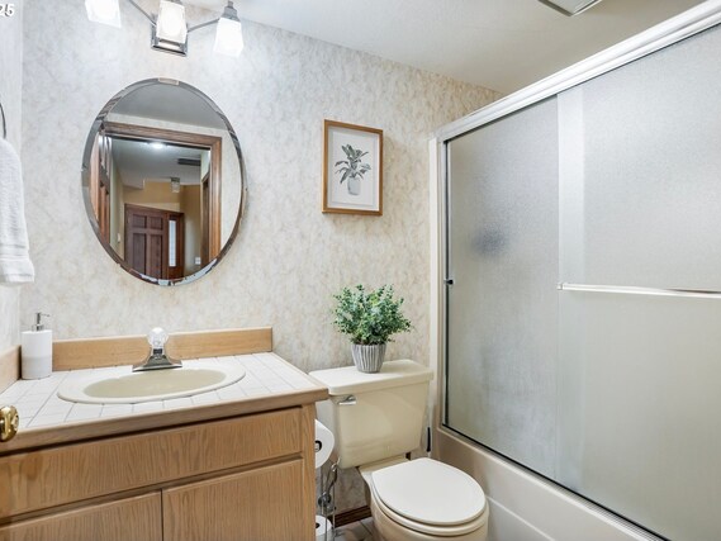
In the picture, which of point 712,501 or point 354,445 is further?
point 354,445

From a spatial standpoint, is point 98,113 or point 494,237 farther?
point 494,237

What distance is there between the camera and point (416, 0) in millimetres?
1624

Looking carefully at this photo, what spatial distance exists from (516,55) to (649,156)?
106 cm

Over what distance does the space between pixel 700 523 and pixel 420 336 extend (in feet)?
4.19

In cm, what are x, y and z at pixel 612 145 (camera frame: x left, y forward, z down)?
(-82, 134, -41)

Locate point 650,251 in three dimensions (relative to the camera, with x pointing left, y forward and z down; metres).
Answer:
(-0.87, 1.24, -0.06)

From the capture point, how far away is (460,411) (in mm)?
2033

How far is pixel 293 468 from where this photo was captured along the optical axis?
1.21 meters

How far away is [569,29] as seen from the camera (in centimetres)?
180

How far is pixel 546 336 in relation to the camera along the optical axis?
157 cm

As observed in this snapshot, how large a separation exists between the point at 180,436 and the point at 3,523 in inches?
14.8

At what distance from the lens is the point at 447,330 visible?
2.12 meters

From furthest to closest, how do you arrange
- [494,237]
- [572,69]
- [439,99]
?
[439,99], [494,237], [572,69]

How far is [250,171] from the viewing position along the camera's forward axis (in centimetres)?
176

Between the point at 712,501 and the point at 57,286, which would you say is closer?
the point at 712,501

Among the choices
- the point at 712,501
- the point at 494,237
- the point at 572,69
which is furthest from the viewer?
the point at 494,237

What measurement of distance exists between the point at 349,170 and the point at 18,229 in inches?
50.8

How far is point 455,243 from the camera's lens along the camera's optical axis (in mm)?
2060

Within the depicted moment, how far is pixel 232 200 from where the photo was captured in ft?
5.64

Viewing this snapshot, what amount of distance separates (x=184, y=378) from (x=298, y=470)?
1.86ft

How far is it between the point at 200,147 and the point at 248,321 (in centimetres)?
74

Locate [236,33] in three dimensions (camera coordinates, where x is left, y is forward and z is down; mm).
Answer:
(470, 1566, -897)
